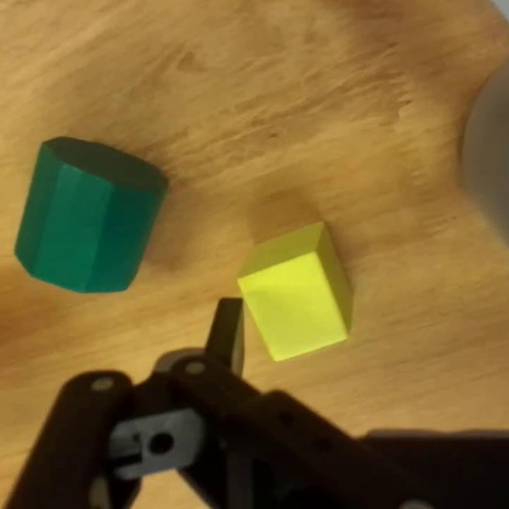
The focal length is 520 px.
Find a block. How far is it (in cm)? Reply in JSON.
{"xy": [98, 188], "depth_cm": 14.7}
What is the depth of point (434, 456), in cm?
9.1
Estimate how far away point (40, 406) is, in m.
0.22
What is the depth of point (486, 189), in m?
0.15
